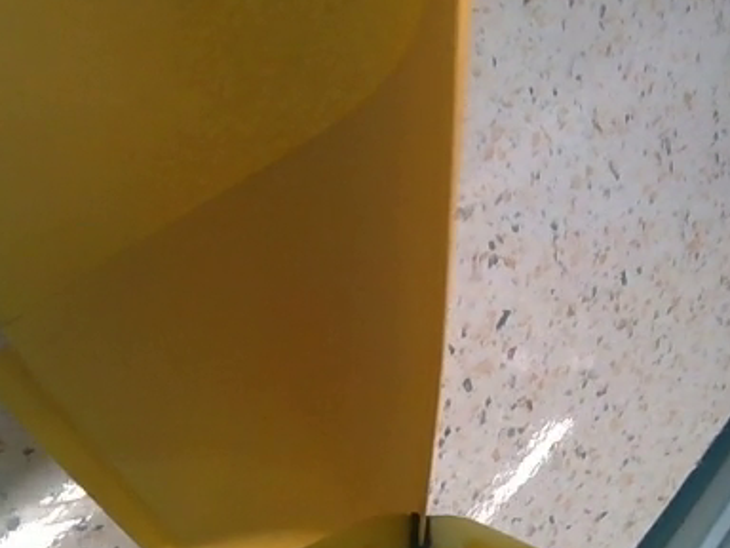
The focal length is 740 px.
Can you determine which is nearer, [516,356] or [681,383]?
[516,356]

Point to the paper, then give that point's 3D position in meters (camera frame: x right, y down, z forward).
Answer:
[221, 212], at (-0.023, -0.010, 0.120)

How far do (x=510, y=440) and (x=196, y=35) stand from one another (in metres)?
0.12

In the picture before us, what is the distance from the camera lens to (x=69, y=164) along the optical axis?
0.11 meters

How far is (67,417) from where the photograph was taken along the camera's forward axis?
0.12 meters

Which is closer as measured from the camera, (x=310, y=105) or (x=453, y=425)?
(x=310, y=105)

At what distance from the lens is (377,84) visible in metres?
0.14

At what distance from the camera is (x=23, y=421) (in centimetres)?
11.2

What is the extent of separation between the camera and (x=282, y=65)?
0.420ft

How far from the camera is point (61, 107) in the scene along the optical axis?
0.11 m

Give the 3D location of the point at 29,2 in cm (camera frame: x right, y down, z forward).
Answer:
(-4.6, -3.7, 10.5)

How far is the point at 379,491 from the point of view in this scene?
121 mm

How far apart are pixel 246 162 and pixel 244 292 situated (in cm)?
2.2

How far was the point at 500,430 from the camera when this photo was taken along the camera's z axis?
0.18 metres

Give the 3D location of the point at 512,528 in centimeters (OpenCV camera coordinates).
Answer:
(3.7, 6.4, 18.2)

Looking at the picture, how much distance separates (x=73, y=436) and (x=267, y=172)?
0.169 feet

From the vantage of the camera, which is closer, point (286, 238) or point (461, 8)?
point (286, 238)
